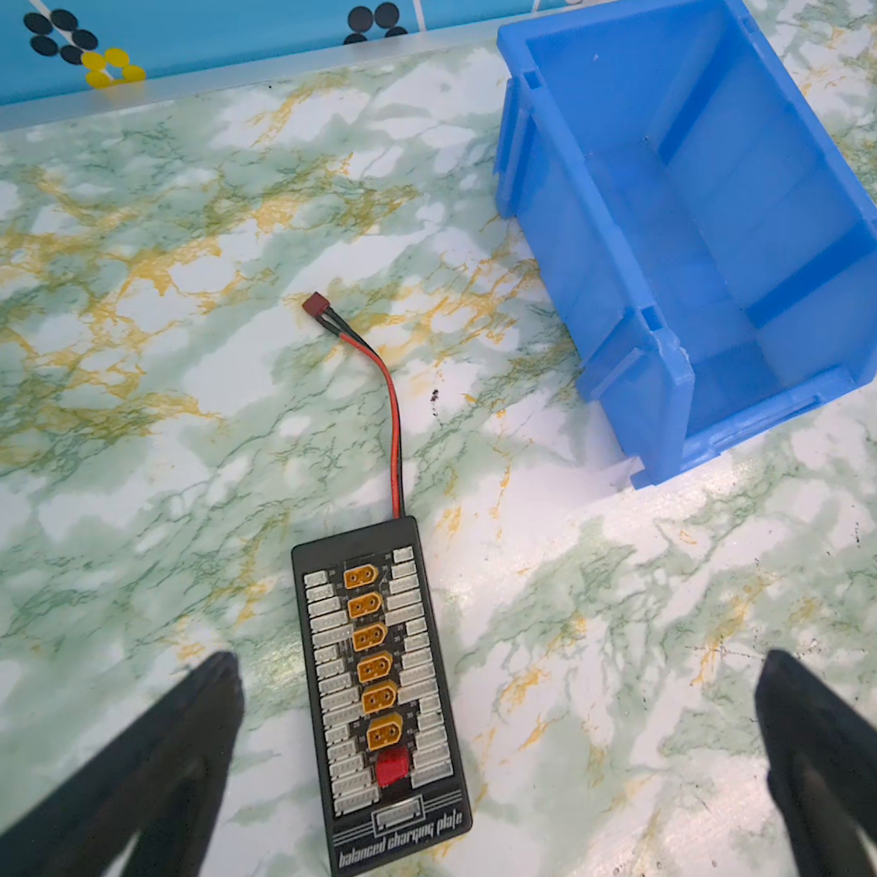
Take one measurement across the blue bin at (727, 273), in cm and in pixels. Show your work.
Physical size ≈ 24.5 cm
Edge pixels: (591, 7), (790, 418)
Size in pixels = sqrt((790 - 591)^2 + (418 - 7)^2) = 457 px
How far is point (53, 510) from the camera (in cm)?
29.0
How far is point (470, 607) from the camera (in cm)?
30.4
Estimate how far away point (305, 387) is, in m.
0.327
